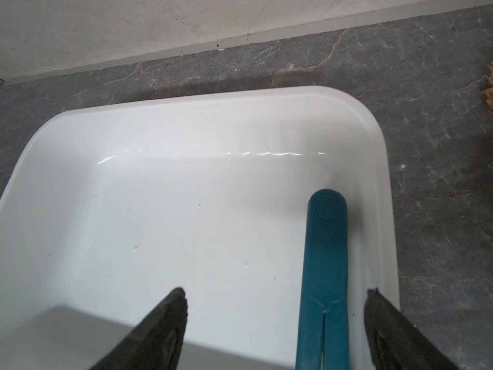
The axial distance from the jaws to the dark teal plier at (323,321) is 32 mm.
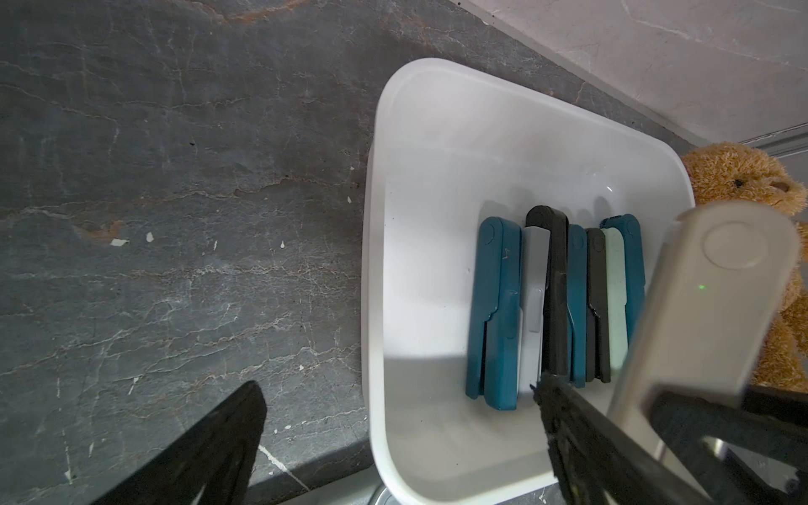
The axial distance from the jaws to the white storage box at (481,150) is 209 mm.
